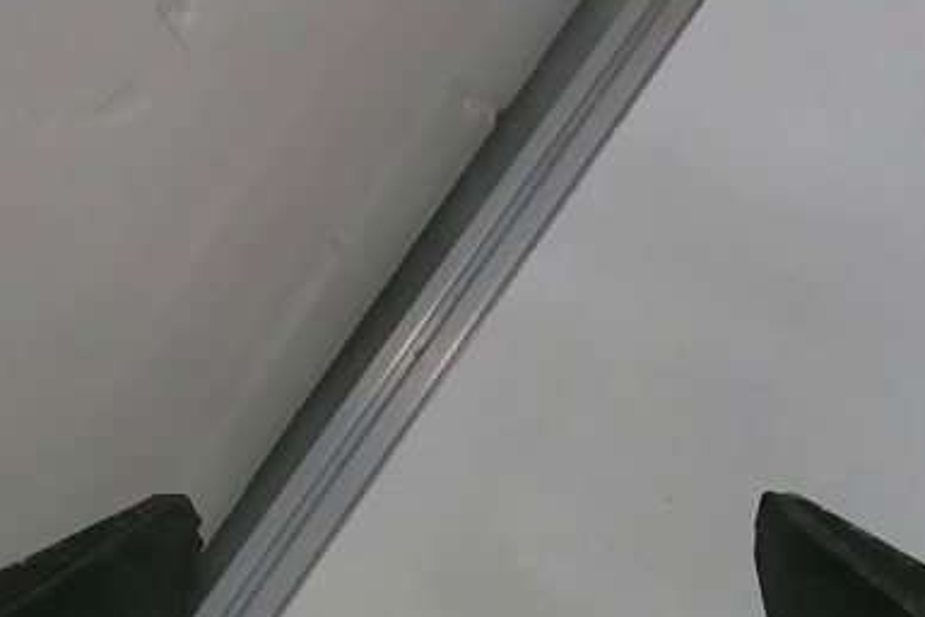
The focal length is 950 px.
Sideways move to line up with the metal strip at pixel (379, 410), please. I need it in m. 0.038 meters left.
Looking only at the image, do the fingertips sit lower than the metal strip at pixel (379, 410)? Yes.
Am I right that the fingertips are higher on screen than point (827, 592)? Yes.
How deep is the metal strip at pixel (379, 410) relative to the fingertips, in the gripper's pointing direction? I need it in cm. 12.7 centimeters.
